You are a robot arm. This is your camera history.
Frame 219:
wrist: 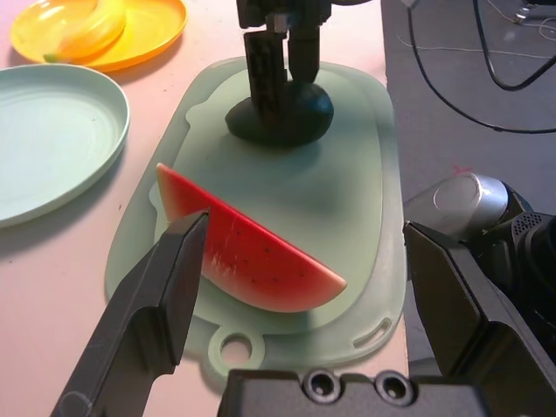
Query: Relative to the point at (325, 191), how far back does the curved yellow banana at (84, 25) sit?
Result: Approx. 10 centimeters
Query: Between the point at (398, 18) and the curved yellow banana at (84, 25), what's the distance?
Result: Approx. 225 centimeters
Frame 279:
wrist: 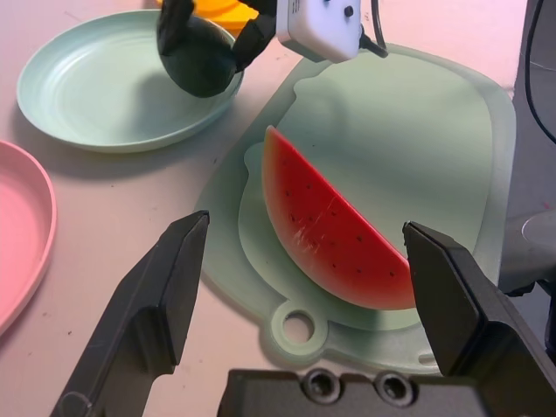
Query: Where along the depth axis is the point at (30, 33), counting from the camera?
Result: Approx. 37 centimeters
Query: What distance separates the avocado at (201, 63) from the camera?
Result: Approx. 27 centimeters
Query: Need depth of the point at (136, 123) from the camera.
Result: Approx. 28 centimeters
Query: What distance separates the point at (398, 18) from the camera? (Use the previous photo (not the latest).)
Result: Approx. 214 centimeters
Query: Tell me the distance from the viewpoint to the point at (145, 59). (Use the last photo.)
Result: Approx. 33 centimeters
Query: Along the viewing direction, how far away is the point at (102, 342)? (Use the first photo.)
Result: Approx. 7 centimeters
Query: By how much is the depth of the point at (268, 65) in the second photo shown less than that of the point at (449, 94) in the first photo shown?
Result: 134 centimeters
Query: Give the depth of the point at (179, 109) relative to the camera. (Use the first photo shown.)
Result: Approx. 32 centimeters
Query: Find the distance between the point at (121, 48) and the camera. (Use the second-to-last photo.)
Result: Approx. 38 centimeters
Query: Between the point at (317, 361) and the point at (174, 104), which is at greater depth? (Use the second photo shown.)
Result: The point at (174, 104)
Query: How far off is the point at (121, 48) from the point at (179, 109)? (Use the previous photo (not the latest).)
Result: Approx. 13 centimeters
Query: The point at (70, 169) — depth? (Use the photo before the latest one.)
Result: Approx. 27 centimeters
